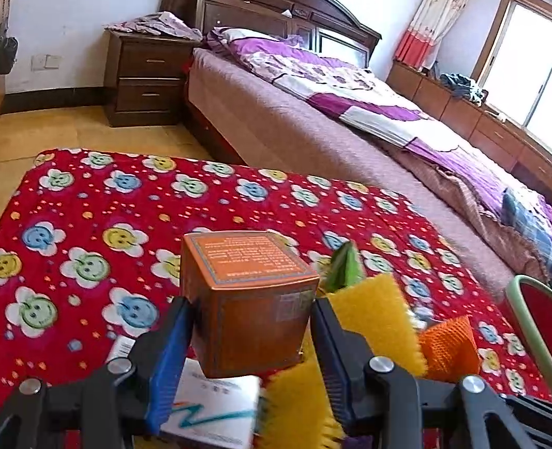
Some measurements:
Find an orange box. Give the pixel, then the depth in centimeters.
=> [246, 301], 10.2 cm
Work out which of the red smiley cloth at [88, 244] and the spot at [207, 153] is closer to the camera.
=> red smiley cloth at [88, 244]
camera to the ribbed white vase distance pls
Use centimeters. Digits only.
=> no ribbed white vase in view
